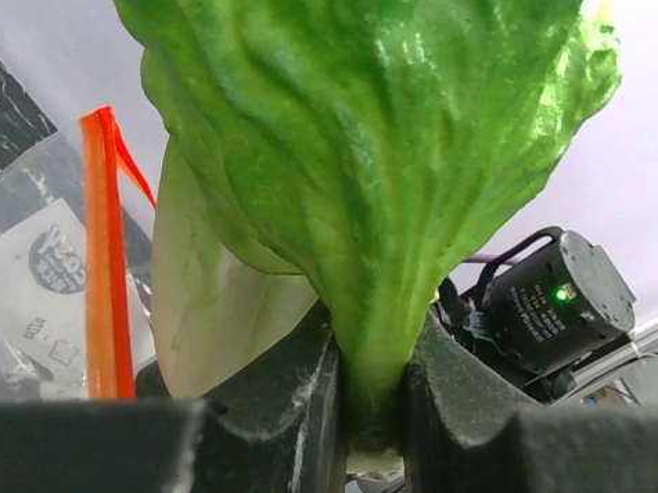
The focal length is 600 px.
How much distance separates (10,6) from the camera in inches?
29.77

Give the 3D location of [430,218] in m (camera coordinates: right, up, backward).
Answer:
(0.016, 0.004, -0.091)

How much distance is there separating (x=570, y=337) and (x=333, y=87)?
0.240 m

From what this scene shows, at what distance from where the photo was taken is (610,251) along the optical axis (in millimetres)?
776

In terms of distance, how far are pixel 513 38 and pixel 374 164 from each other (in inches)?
1.05

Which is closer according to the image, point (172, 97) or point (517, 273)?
point (172, 97)

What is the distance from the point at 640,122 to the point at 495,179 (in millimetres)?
737

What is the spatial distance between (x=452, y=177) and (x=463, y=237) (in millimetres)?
13

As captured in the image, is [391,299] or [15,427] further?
[391,299]

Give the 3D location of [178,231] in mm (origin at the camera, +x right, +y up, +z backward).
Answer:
(-37, 4, -154)

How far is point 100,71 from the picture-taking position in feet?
2.527

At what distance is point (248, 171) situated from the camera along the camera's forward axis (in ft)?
0.310

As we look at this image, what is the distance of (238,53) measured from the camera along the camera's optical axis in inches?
3.32

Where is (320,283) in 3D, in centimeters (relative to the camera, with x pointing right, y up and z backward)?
(-0.1, -0.6, -10.0)

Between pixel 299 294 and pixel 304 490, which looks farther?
pixel 299 294

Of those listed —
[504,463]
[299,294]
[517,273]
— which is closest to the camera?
[504,463]

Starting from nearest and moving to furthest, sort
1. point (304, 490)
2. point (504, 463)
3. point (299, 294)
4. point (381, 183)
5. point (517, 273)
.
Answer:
1. point (504, 463)
2. point (304, 490)
3. point (381, 183)
4. point (299, 294)
5. point (517, 273)

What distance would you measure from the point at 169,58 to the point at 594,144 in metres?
0.744

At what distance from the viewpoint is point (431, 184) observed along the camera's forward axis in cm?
8.8

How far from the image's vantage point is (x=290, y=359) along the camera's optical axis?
9.8cm

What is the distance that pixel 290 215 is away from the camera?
0.095 m

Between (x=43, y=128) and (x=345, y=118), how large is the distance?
2.431 feet

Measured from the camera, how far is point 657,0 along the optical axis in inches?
26.17
